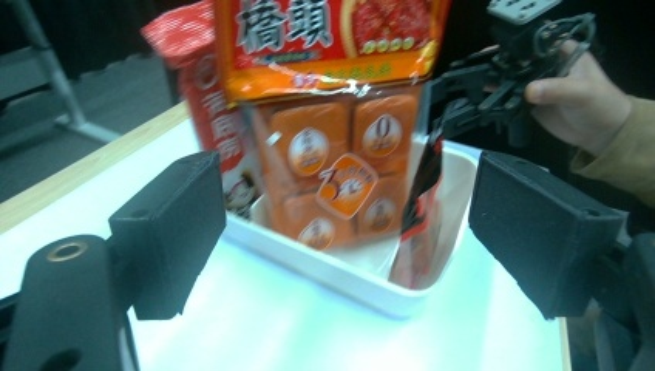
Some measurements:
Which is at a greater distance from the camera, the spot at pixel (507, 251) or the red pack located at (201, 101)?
The red pack located at (201, 101), it's more distant.
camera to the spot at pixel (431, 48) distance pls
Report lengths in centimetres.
27.6 centimetres, roughly.
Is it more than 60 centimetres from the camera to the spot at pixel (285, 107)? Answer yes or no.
No.
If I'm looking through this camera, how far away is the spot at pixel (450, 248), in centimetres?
Looks like 25.8 centimetres.
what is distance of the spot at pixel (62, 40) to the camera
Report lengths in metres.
1.854 metres.
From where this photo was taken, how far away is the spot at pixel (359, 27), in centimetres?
The camera is 24.8 centimetres from the spot at pixel (359, 27).
